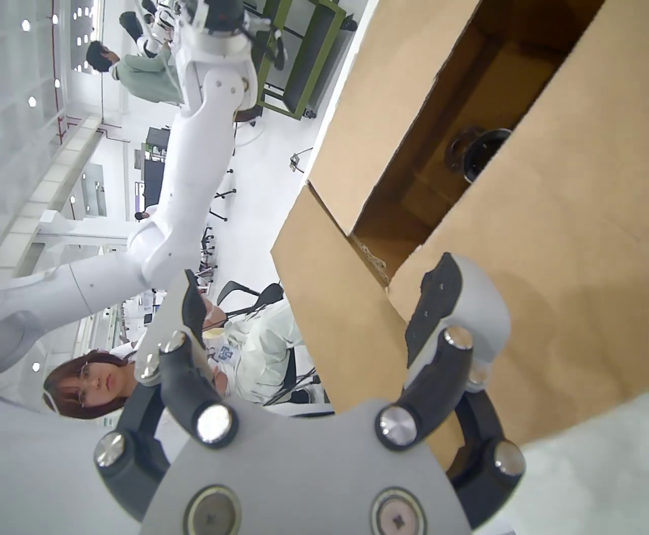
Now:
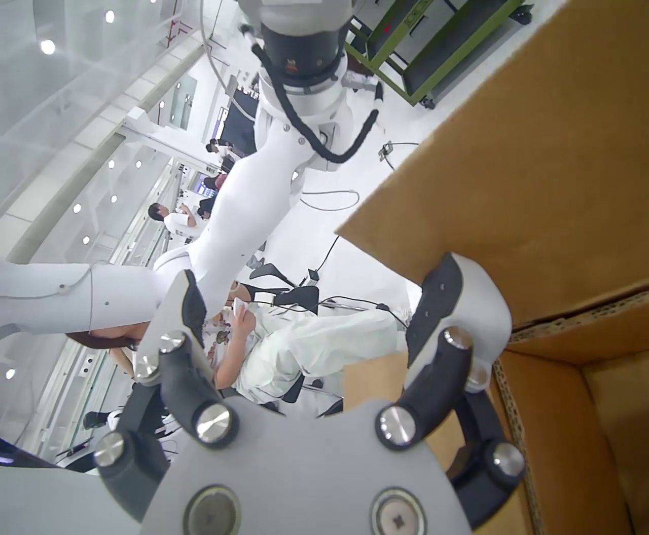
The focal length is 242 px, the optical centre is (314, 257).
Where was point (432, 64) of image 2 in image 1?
[300, 83]
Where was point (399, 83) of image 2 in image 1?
[282, 107]
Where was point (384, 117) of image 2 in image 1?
[284, 137]
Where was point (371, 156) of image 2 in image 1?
[286, 172]
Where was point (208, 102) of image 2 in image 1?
[120, 181]
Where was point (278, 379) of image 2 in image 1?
[271, 362]
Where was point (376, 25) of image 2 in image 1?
hidden
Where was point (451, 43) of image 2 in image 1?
[307, 63]
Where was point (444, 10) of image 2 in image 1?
[294, 40]
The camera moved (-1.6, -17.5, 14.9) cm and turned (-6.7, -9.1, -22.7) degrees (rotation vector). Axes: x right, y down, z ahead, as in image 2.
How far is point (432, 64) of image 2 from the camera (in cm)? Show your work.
Same point in image 1: (300, 83)
Lens distortion: too large to triangulate
Depth by eye ≈ 118.0 cm
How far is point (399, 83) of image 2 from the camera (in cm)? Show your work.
Same point in image 1: (282, 107)
Lens distortion: too large to triangulate
Depth by eye ≈ 141.1 cm
